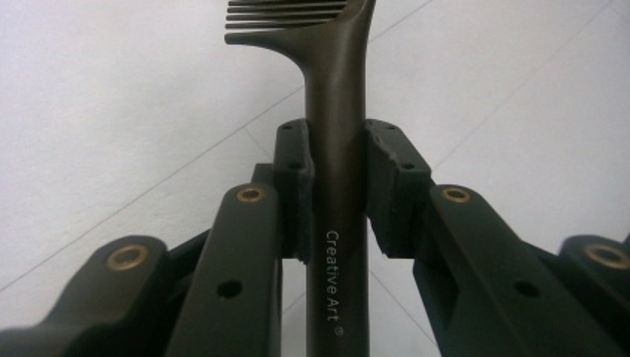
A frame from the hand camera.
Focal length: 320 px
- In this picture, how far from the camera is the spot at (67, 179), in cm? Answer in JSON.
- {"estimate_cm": 16.5}
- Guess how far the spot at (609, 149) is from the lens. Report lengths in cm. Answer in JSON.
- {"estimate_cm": 21.4}
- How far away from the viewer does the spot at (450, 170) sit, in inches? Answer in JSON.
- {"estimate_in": 7.6}
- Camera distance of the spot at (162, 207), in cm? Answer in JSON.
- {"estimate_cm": 16.6}
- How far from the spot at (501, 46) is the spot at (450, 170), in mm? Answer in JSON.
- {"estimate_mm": 112}
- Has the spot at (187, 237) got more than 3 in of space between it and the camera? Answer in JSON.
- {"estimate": true}
